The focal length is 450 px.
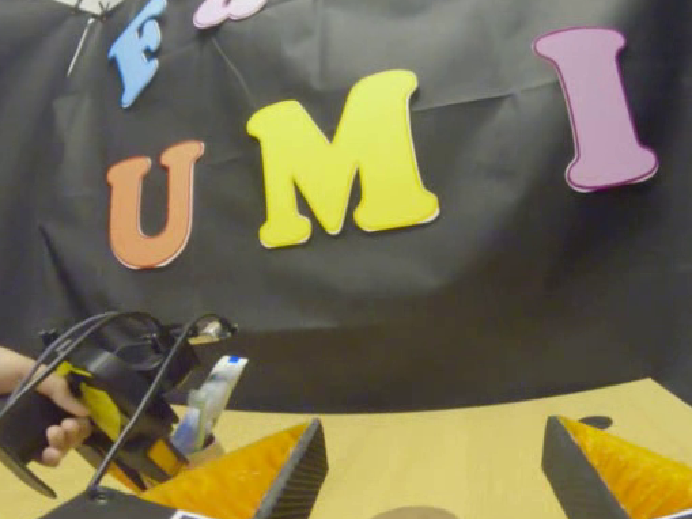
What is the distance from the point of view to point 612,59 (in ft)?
1.721

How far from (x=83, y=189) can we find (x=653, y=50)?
142.9cm

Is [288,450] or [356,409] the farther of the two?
[356,409]

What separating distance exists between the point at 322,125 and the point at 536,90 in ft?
1.335

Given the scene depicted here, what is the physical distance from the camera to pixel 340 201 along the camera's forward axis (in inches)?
30.92

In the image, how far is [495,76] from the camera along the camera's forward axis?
647 mm

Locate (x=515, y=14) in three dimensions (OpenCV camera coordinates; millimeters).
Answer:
(291, -515, 637)

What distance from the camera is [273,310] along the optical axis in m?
0.817

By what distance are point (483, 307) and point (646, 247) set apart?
280mm

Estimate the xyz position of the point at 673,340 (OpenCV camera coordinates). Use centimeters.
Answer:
(49.2, 15.5, 52.0)

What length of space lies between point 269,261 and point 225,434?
378mm

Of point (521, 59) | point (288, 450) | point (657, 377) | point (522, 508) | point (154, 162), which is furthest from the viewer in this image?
point (154, 162)

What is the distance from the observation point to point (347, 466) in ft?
1.683

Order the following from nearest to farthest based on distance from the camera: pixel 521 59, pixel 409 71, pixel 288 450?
1. pixel 288 450
2. pixel 521 59
3. pixel 409 71

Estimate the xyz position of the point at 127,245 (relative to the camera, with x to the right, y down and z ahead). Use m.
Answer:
(-0.561, -0.030, 1.007)

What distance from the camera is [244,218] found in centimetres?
87.8

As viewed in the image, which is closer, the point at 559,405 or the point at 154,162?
the point at 559,405

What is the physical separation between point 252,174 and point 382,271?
14.55 inches

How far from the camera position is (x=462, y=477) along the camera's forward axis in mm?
431

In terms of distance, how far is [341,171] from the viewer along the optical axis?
2.577 ft

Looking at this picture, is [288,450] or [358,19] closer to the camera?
[288,450]

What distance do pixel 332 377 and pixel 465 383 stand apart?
9.43 inches

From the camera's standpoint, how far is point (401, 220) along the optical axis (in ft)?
2.384
